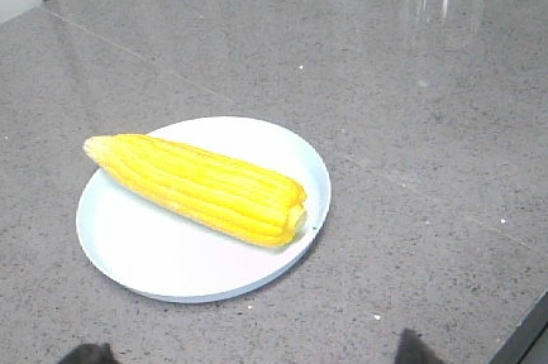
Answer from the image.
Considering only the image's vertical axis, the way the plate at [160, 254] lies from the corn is down.
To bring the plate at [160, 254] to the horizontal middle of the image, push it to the right.
